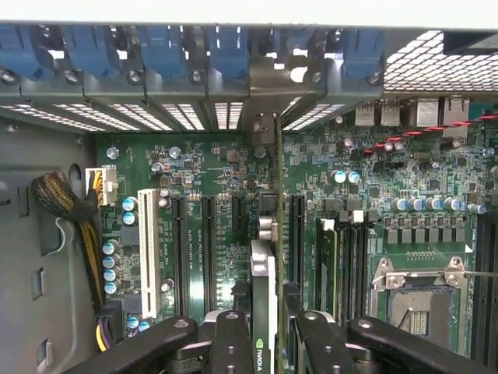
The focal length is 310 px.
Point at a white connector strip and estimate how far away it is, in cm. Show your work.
Pixel: (149, 249)
Endpoints: (148, 188), (150, 317)
Span in the image = √((150 - 148)² + (317 - 188)²) = 129 px
Actual span ≈ 8.6 cm
Distance = focal length · actual span / span in the image = 310 · 8.6 / 129 = 20.7 cm
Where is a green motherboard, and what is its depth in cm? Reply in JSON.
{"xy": [211, 167], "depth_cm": 21.4}
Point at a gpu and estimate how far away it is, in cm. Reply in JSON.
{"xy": [264, 292], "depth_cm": 13.6}
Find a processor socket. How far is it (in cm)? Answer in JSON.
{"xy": [420, 299], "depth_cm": 22.9}
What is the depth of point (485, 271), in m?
0.228
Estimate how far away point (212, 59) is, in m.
0.094
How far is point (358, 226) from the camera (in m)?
0.212
